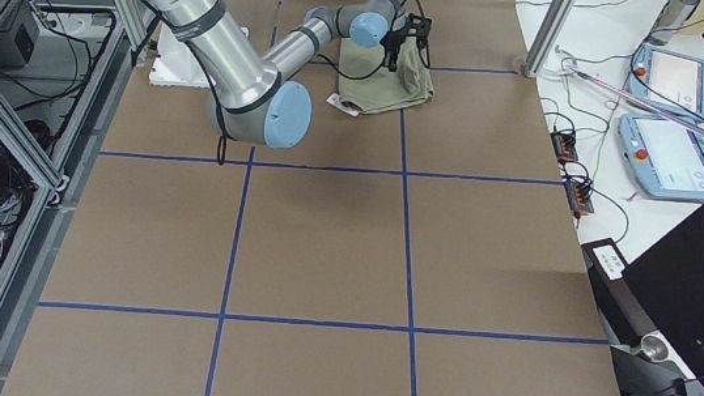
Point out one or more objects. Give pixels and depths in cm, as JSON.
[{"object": "black monitor", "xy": [685, 282], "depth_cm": 86.7}, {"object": "orange black electronics board", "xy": [564, 141], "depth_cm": 137.6}, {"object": "grey water bottle", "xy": [675, 12], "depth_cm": 157.2}, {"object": "black control box", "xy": [12, 47], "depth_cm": 240.2}]
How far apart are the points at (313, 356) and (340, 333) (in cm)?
7.2
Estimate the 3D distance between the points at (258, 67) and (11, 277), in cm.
161.9
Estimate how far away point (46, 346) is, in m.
0.985
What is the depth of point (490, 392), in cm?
93.5
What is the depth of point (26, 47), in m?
2.503
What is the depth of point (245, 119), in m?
0.821
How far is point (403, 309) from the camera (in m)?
1.032
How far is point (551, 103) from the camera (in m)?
1.515
